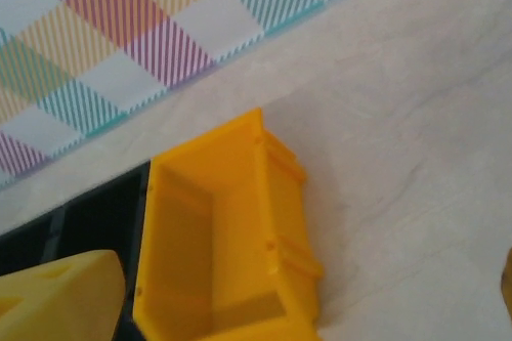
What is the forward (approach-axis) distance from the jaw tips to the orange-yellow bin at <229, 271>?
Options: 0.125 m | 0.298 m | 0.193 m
0.193 m
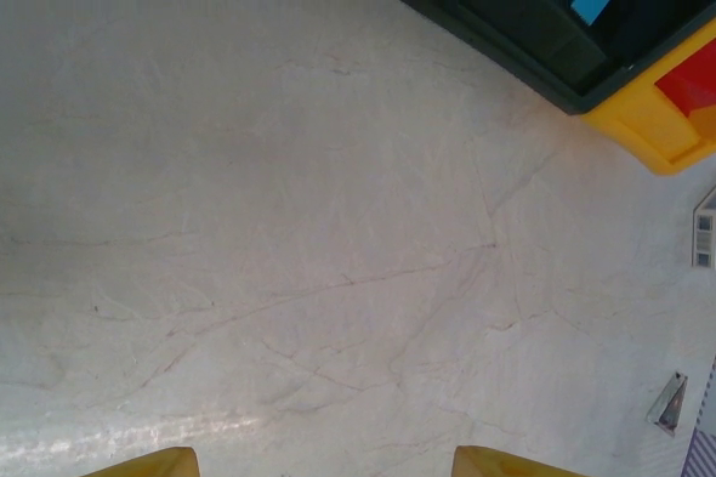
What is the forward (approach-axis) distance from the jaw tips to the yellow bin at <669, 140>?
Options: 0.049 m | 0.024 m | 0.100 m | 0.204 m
0.204 m
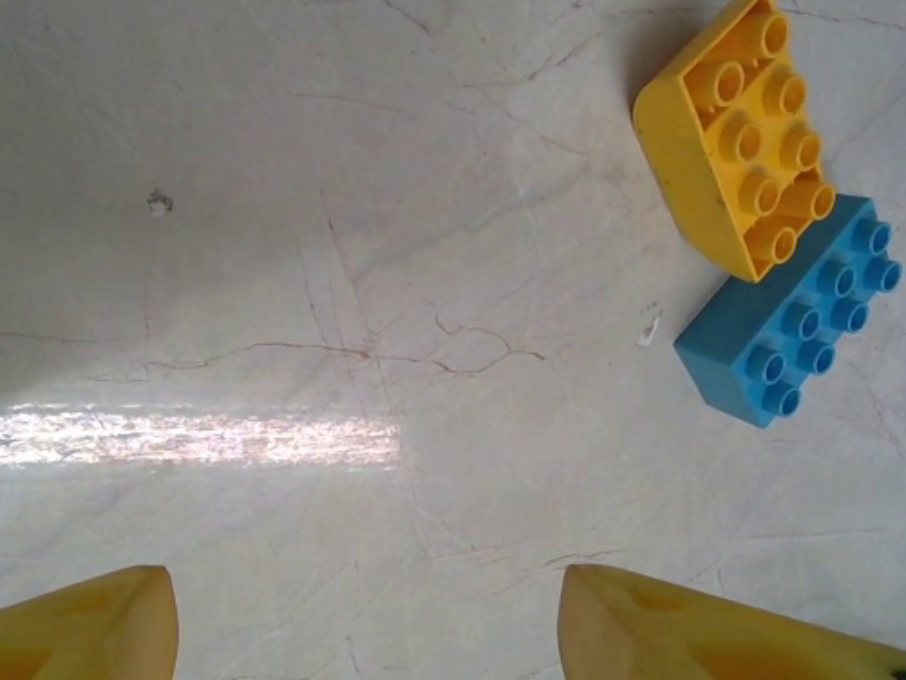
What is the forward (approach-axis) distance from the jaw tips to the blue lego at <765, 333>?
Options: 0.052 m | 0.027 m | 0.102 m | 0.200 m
0.102 m
